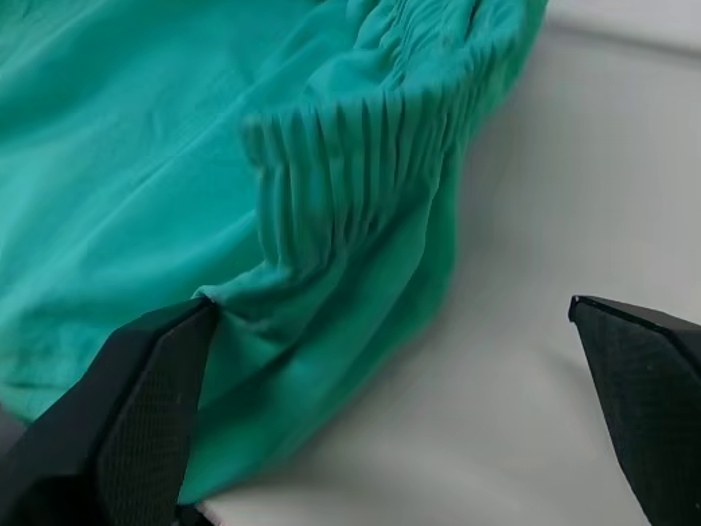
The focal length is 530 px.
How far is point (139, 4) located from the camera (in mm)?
178

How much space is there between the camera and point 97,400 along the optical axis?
63 mm

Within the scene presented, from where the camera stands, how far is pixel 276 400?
101 millimetres

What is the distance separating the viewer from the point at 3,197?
0.143m

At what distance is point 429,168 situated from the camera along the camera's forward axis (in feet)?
0.282

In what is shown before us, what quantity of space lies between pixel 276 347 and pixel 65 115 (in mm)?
119

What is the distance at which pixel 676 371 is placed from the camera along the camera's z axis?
7.2 centimetres

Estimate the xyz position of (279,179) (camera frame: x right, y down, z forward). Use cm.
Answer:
(-1.0, -1.2, 7.4)

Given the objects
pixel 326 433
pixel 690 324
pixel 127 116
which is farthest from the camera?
pixel 127 116

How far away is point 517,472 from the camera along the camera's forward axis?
10.6 cm

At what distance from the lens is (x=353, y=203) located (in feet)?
0.263

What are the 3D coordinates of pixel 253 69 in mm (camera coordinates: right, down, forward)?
(-30, -60, 164)

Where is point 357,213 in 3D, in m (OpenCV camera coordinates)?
(0.001, -0.008, 0.082)

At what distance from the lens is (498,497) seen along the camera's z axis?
0.104 m

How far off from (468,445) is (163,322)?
68 mm

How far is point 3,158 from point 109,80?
0.133 feet

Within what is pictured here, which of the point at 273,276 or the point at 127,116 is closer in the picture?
the point at 273,276

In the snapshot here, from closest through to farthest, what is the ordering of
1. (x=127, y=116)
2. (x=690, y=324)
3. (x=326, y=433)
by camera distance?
1. (x=690, y=324)
2. (x=326, y=433)
3. (x=127, y=116)

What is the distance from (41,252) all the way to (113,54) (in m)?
0.080

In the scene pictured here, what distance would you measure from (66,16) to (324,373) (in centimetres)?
15.9

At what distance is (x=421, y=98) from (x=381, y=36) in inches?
2.38

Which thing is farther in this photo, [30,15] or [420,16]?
[30,15]
